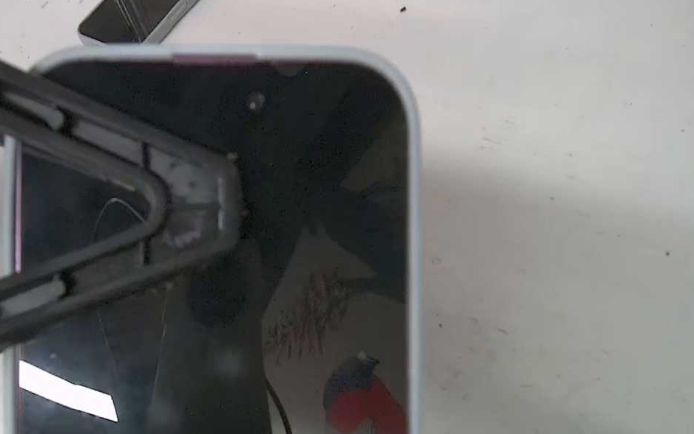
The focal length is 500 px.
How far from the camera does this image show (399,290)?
0.094m

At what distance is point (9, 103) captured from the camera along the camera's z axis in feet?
0.238

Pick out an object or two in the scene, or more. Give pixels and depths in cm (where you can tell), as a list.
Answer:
- case (415, 195)
- phone (211, 324): 8.2 cm

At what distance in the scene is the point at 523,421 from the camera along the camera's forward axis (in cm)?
22.2

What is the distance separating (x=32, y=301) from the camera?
0.067 m

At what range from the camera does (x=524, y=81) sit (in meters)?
0.325

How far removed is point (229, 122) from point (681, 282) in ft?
0.763

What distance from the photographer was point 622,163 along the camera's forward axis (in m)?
0.291

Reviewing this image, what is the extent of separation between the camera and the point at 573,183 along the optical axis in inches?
11.24

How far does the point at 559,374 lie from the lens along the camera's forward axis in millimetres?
233

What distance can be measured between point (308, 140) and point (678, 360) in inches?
8.21

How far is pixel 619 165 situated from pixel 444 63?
0.352 feet

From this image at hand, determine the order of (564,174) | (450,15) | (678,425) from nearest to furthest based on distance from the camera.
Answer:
(678,425) < (564,174) < (450,15)

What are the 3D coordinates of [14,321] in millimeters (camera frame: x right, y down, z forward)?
(-51, 15, 65)

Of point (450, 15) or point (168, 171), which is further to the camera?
point (450, 15)

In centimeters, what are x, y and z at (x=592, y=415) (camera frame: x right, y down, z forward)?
(9.4, 7.6, 22.3)

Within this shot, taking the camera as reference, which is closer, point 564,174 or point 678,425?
point 678,425

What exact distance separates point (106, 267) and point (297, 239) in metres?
0.033
